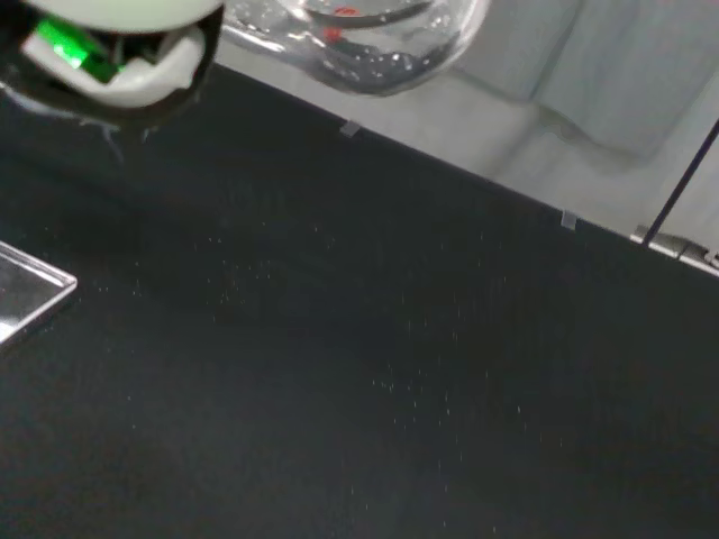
hey which is further back, pixel x=281, y=464 or pixel x=516, y=89
=> pixel x=516, y=89
distance from camera to pixel x=319, y=172?
=> 74.9cm
depth of pixel x=96, y=482
=> 39.6cm
What's the range from the camera to pixel x=28, y=407?
=> 42.2cm
Please tell me the depth of pixel x=610, y=181 as seen from the camera.
=> 104.3cm
